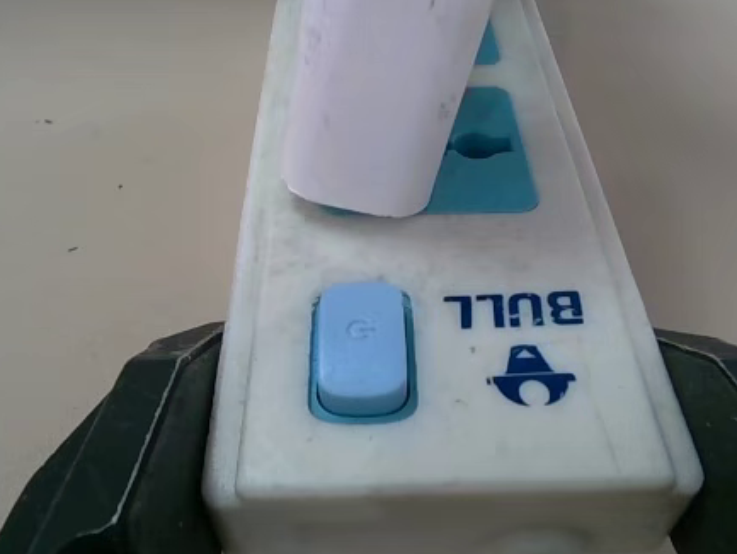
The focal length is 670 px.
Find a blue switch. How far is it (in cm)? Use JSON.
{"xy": [356, 350], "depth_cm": 7.8}
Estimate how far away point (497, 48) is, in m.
0.129
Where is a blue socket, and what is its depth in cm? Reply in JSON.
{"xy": [489, 173], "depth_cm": 10.3}
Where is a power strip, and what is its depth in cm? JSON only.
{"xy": [436, 266], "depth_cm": 9.0}
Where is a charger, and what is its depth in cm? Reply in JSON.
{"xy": [395, 43], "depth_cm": 7.9}
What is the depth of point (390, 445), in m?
0.073
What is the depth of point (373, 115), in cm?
8.4
